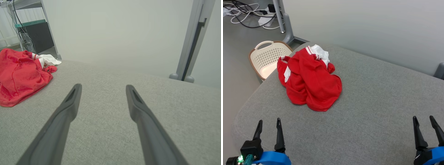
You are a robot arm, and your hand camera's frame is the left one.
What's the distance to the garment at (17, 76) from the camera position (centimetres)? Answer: 28.3 centimetres
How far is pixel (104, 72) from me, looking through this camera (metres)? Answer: 0.401 metres
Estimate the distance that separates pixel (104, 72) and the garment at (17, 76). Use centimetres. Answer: 25.8 centimetres
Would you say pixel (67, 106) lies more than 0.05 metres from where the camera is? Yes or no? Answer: yes
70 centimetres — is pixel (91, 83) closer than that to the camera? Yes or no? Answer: yes
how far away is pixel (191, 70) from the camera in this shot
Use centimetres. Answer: 54.8 centimetres
